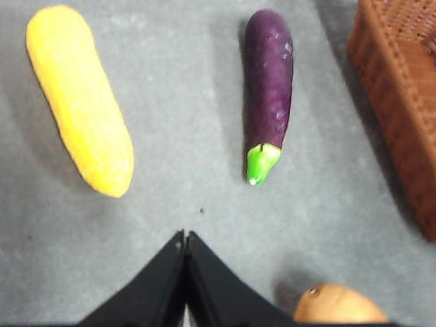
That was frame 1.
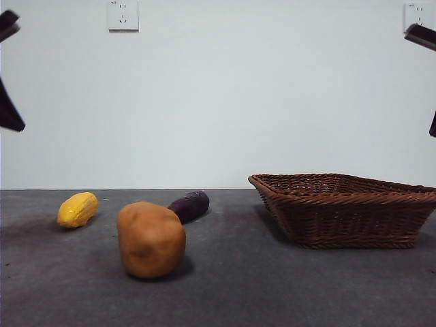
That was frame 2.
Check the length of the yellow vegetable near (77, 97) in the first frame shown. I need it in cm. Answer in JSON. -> {"value_cm": 13.7}
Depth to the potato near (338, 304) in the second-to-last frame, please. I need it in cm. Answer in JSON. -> {"value_cm": 25.4}
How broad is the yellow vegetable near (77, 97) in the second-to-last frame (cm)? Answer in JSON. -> {"value_cm": 4.0}
